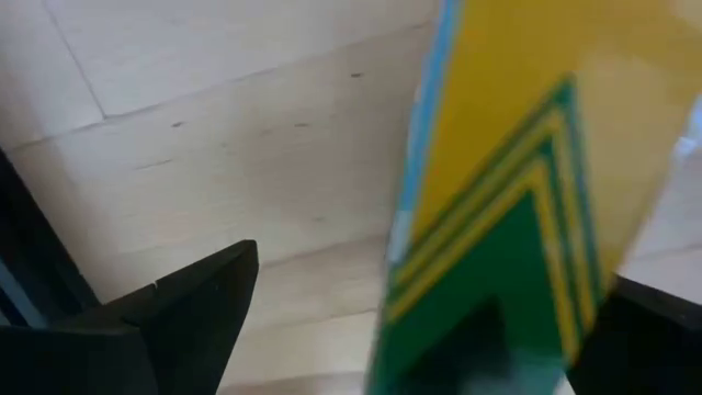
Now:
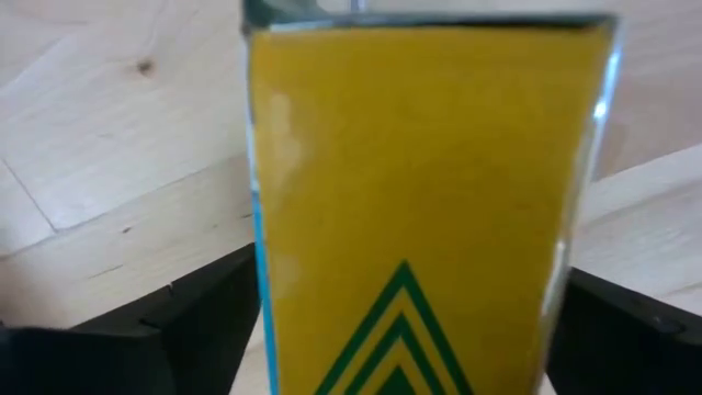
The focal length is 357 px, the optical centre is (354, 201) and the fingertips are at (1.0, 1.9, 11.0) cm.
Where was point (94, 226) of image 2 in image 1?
[146, 117]
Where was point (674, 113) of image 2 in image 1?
out of view
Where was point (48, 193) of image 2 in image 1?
[106, 76]
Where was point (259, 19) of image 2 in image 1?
out of view
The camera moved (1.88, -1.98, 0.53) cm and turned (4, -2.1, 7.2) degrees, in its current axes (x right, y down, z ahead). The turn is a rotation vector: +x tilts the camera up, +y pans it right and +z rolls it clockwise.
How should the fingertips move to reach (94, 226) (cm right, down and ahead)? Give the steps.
In image 1: (146, 117)
Lens distortion: small
Corrected for the turn = (146, 117) rotated by (-4, 2.1, -7.2) degrees = (158, 169)
Parallax in x = 158 - 94 = 64 px
Pixels from centre = 158 - 354 = -196 px
Depth = (focal length * move right - pixels from centre * move ahead) / parallax = (357 * 1.88 - (-196) * 0.53) / 64 = (671.16 - (-103.88)) / 64 = 775.04 / 64 = 12.1 cm
Right of the camera = (x - centre x) * depth / focal length = (94 - 354) * 12.1 / 357 = -8.8 cm
Down from the camera = (y - centre y) * depth / focal length = (226 - 201) * 12.1 / 357 = 0.8 cm
Offset = (right, down, depth) - fingertips = (-8.8, 0.8, 12.1) - (1.0, 1.9, 11.0) = (-9.8, -1.1, 1.1) cm
Between the fingers? no
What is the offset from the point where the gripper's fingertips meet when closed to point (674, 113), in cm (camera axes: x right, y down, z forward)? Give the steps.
In image 1: out of view, so can't triangulate
Estimated depth: about 9.8 cm
Right of the camera: about 9.0 cm
Down from the camera: about -2.5 cm
Offset = (right, down, depth) - fingertips = (9.0, -2.5, 9.8) - (1.0, 1.9, 11.0) = (8.0, -4.4, -1.2) cm
Between the fingers? no
